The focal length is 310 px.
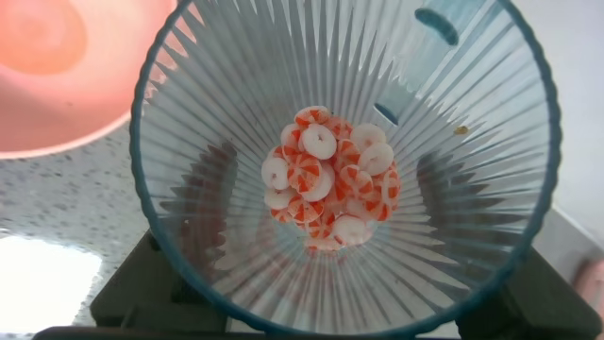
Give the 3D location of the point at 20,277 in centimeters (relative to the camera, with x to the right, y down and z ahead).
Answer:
(-18.1, 6.7, 19.6)

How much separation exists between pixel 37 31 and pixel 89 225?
123 mm

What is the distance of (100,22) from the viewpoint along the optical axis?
0.179 meters

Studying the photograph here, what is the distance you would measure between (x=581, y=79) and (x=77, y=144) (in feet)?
1.251

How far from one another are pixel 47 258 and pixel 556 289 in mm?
264

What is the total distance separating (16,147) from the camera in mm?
136

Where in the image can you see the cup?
(236, 112)

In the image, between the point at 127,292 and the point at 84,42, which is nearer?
the point at 127,292

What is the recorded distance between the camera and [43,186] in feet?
0.648

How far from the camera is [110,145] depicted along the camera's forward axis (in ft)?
0.698

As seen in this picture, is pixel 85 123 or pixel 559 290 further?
pixel 85 123

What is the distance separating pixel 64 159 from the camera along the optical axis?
0.202 meters

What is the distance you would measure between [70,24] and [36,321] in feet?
0.631

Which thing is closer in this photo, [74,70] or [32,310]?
[74,70]

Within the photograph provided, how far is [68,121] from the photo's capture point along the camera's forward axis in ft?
0.525

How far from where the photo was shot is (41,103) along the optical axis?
16.8 centimetres

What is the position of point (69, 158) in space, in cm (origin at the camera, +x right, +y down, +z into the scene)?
(-15.4, -1.0, 20.3)

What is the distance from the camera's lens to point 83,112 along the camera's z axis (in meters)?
0.167
